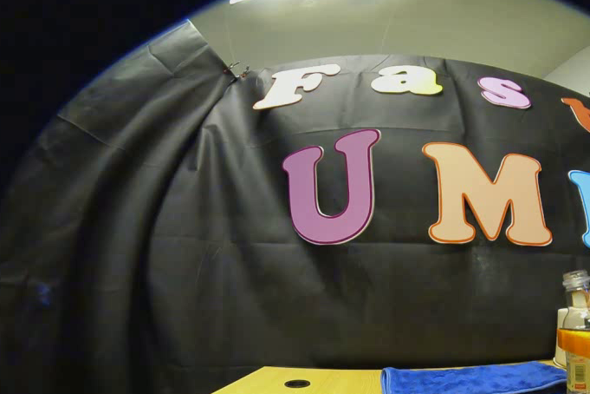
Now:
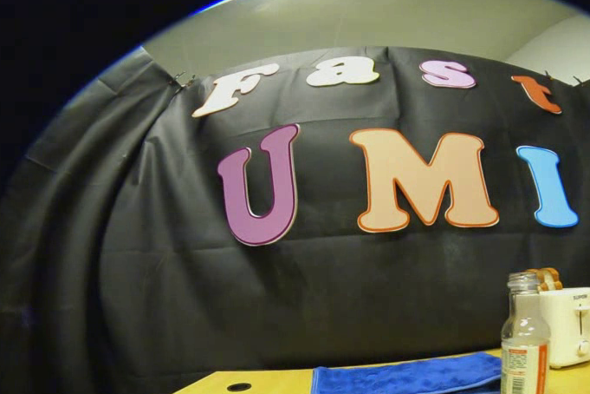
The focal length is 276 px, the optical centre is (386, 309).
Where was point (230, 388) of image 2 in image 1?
[286, 384]
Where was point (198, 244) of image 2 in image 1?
[258, 237]
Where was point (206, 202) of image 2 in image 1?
[268, 196]
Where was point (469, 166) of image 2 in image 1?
[528, 186]
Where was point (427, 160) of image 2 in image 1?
[492, 178]
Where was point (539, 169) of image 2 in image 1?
[587, 194]
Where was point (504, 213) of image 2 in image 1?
[557, 234]
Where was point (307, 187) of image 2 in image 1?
[380, 192]
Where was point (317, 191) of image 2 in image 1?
[388, 197]
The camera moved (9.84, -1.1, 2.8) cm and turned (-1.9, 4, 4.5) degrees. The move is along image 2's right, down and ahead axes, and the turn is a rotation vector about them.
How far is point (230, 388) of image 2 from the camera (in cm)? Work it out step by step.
In image 1: (286, 384)
Lens distortion: too large to triangulate
Depth ~ 48.8 cm
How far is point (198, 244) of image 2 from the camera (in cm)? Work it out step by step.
In image 1: (258, 237)
Lens distortion: too large to triangulate
Depth ~ 57.0 cm
